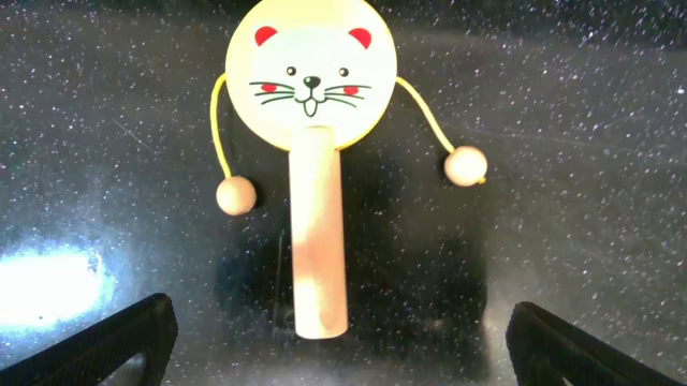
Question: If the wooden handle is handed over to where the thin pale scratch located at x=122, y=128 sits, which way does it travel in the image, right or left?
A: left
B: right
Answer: A

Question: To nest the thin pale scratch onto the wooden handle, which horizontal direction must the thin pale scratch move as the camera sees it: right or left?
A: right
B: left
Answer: A

